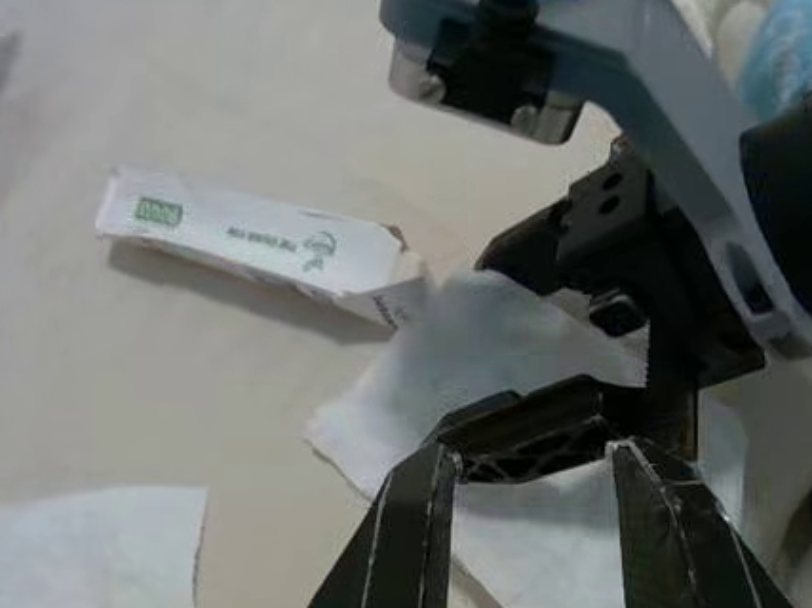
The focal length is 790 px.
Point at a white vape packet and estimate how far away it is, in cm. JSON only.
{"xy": [350, 263], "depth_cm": 28.7}
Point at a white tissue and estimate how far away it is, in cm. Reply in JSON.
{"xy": [537, 546], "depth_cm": 23.5}
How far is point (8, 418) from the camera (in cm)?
30.6
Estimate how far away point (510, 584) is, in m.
0.232
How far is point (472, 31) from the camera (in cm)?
14.8
